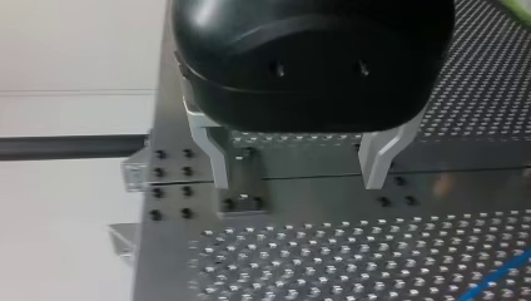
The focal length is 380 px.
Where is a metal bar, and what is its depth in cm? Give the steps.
Pixel: (20, 148)
Opposite edges: (72, 137), (73, 158)
Span in pixels = sqrt((73 - 72)**2 + (158 - 137)**2) = 21 px
True span ~ 2.7 cm
Depth = focal length * true span / span in pixels = 380 * 2.7 / 21 = 48.9 cm
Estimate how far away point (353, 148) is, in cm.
48.1
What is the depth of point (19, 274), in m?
0.335
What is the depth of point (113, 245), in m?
0.371
